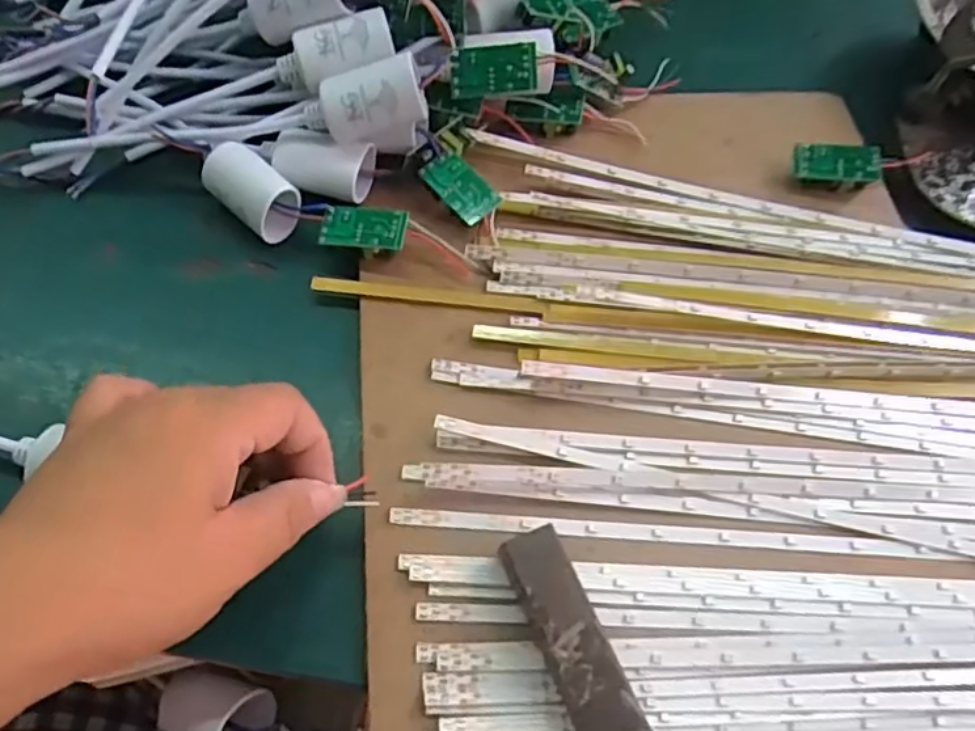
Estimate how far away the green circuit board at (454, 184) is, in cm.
33.9
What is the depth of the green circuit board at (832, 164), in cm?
36.2
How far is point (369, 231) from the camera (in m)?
0.33
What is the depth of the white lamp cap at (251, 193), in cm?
34.1
